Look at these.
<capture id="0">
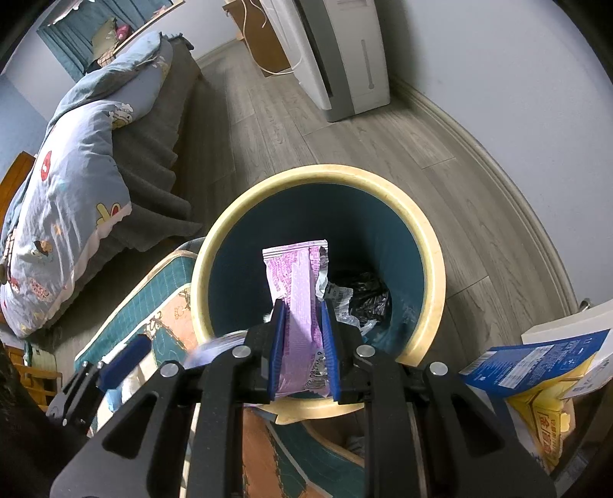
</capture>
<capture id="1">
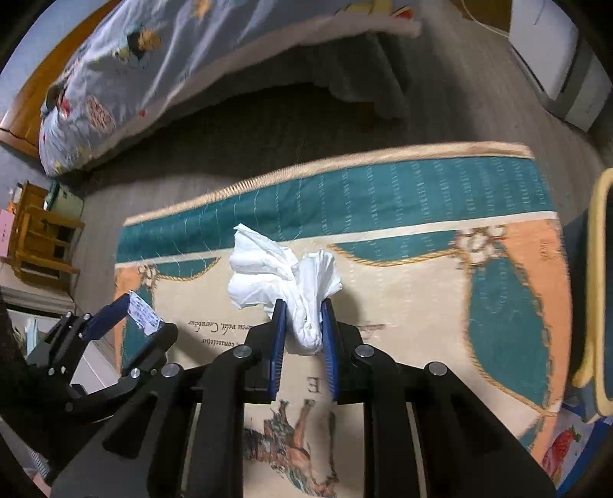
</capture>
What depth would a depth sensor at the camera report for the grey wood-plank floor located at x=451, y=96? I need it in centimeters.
about 39.8 centimeters
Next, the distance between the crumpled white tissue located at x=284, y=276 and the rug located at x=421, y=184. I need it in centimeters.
about 12.0 centimeters
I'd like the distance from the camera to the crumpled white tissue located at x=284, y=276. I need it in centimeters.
about 12.7 centimeters
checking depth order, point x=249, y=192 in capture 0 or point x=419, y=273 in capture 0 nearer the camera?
point x=419, y=273 in capture 0
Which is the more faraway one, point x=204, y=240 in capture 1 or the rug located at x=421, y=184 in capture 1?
point x=204, y=240 in capture 1
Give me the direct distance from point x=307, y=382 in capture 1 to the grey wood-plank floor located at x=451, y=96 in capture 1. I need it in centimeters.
about 64.6 centimeters
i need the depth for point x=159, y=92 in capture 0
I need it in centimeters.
about 64.9 centimeters
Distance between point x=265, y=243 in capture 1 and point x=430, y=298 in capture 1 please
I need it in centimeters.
about 11.4 centimeters
